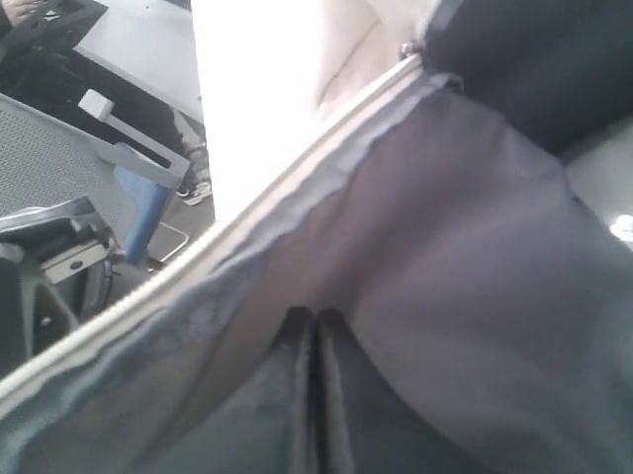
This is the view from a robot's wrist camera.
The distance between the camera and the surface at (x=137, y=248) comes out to 1.2 m.
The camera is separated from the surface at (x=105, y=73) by 1.5 m.
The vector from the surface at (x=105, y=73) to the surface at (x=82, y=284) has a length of 1.3 m.
